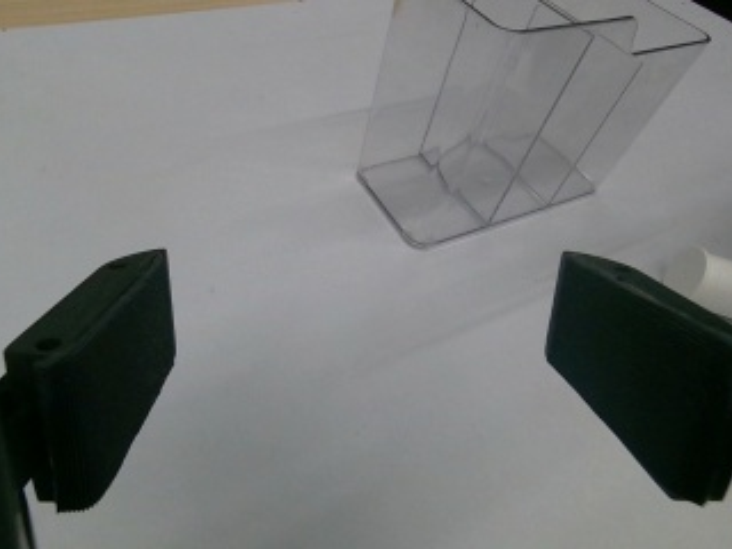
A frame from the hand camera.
Let me know the depth of the spot at pixel column 17, row 273. -> I'd estimate 17.9 centimetres.
Estimate the camera's range to the spot at pixel column 406, row 104. -> 20.2 centimetres.
Which would the camera see as farther away: the spot at pixel column 165, row 40 or the spot at pixel column 248, row 177? -> The spot at pixel column 165, row 40 is further.
From where this photo was taken, how far away is the spot at pixel column 307, row 122? -> Estimated at 27.4 centimetres.
How far apart are the spot at pixel column 406, row 104 and the spot at pixel column 165, row 40 in real space, point to point? -> That's roughly 19.2 centimetres.
Compute the depth of the spot at pixel column 536, row 323 in camera coordinates. -> 21.5 centimetres.
What's the distance from my viewpoint to the spot at pixel column 92, row 346? -> Looks like 6.7 centimetres.
